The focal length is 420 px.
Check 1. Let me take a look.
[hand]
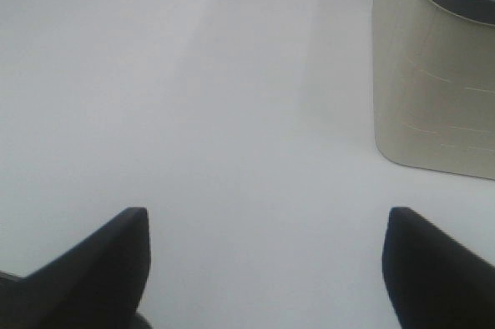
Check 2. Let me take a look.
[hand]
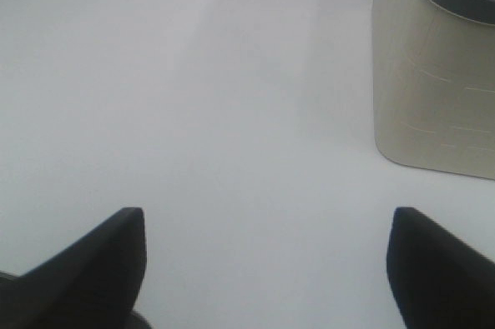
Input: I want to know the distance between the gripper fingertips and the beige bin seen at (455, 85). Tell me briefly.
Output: I'd put it at 29.1 cm.
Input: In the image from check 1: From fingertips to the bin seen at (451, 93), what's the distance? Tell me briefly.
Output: Around 29.5 cm to the bin seen at (451, 93).
